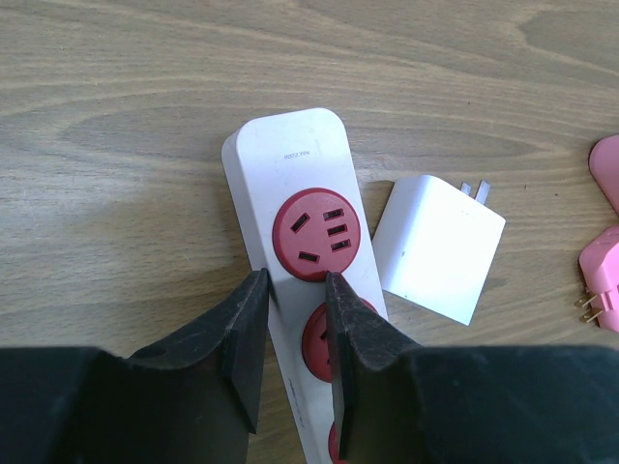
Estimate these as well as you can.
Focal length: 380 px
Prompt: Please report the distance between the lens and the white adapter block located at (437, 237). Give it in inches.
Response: about 6.7 in

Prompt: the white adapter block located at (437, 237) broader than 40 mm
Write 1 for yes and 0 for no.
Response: 1

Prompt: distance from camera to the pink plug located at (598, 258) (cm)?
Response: about 24.0 cm

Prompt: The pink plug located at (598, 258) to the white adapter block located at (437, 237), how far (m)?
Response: about 0.147 m

